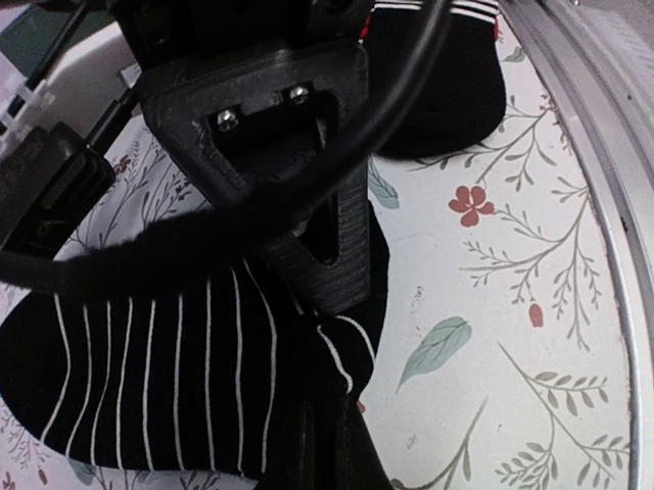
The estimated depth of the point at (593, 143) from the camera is 13.0 centimetres.
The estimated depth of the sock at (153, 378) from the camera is 11.2 centimetres.
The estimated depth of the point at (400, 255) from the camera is 12.2 centimetres.
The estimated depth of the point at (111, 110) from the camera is 9.7 centimetres.
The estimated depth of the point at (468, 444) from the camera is 8.8 centimetres.
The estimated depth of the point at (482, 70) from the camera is 14.9 centimetres.
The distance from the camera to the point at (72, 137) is 8.4 centimetres.
